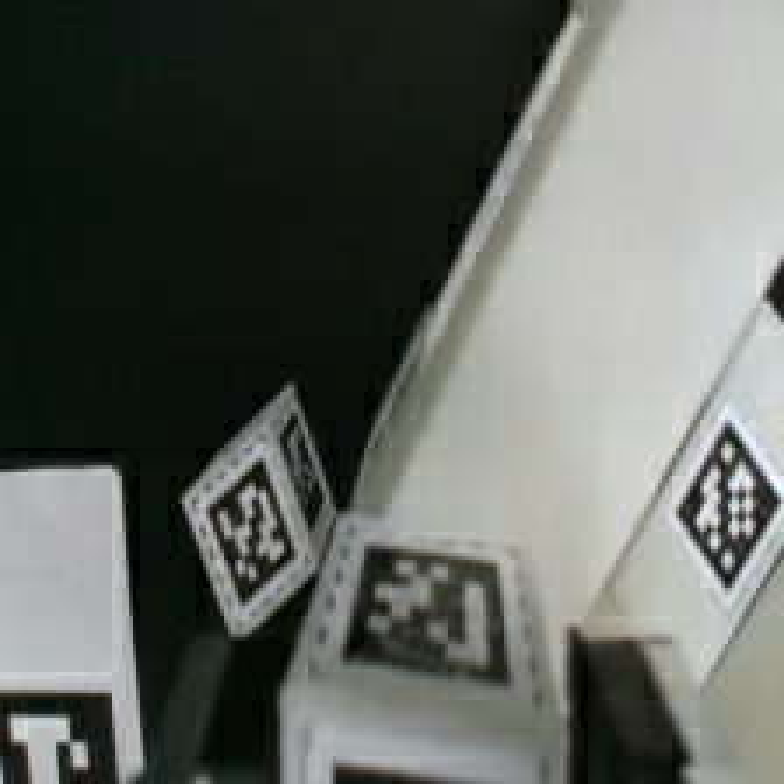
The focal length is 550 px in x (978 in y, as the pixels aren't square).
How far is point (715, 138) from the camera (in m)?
0.076
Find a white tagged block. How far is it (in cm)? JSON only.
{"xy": [418, 656], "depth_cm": 6.1}
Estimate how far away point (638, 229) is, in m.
0.077
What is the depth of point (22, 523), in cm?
20.4
